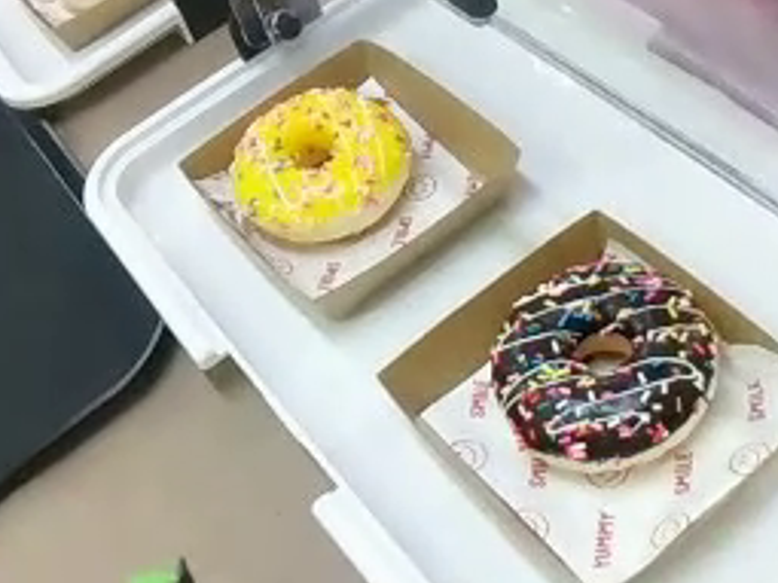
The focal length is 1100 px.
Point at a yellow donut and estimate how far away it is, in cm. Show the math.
Position in the image: (321, 163)
Edge pixels: (233, 166), (410, 166)
Size in pixels = 410 - 233 = 177 px
Physical size ≈ 9.2 cm
Distance = focal length * physical size / size in pixels = 1100 * 9.2 / 177 = 57.2 cm
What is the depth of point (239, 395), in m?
0.515
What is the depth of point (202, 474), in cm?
49.1
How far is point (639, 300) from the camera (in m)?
0.448
